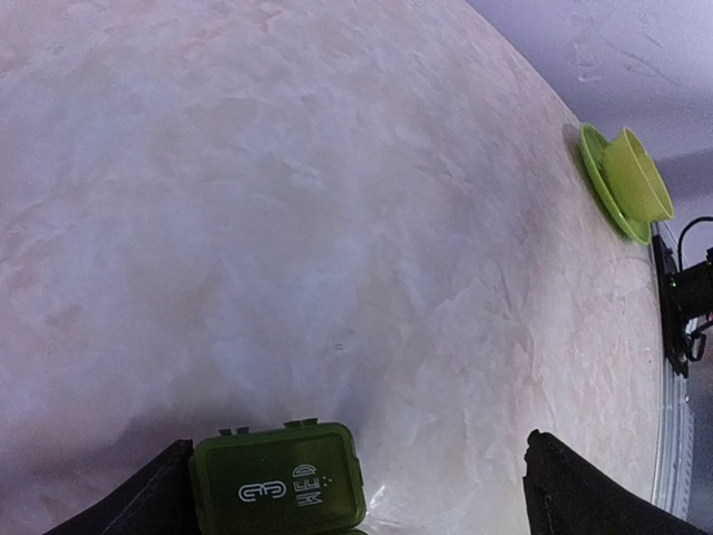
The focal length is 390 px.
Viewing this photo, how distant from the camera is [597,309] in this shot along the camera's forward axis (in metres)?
0.256

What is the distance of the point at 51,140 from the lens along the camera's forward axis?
10.4 centimetres

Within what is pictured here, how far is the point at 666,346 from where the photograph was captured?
1.068 feet

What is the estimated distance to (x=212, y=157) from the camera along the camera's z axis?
137 mm

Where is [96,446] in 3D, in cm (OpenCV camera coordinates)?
(-7.2, 4.9, 8.4)

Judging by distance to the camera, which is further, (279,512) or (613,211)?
(613,211)

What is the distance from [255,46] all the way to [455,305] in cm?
15.9

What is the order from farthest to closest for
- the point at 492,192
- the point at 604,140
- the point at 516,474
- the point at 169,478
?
the point at 604,140, the point at 492,192, the point at 516,474, the point at 169,478

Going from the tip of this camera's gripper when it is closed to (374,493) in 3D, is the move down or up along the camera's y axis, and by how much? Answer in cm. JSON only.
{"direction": "down", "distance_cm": 2.7}

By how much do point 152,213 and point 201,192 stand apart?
20 mm

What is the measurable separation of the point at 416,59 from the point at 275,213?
0.177m

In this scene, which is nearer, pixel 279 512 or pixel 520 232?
pixel 279 512

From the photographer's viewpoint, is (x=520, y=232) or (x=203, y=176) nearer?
(x=203, y=176)

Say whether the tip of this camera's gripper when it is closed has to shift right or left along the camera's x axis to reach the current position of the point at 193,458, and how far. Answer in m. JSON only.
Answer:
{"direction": "left", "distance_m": 0.041}

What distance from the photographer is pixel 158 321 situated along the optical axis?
10.7 centimetres

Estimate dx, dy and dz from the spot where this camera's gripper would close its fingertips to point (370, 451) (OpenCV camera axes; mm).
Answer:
(3, 13, 33)

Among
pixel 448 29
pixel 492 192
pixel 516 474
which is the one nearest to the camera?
pixel 516 474

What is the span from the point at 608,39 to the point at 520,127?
288 millimetres

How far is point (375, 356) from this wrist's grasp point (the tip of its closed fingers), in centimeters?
5.2

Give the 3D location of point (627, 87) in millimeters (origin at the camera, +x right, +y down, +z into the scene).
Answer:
(378, -252, 420)

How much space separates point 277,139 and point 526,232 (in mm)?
162

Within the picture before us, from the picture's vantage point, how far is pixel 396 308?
0.156m

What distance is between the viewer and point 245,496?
7.9cm

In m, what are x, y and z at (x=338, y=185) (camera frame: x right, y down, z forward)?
(-0.008, -0.035, 0.164)

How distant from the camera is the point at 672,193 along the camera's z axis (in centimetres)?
48.8

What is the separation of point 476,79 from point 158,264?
0.281 m

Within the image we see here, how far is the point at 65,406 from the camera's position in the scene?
0.273ft
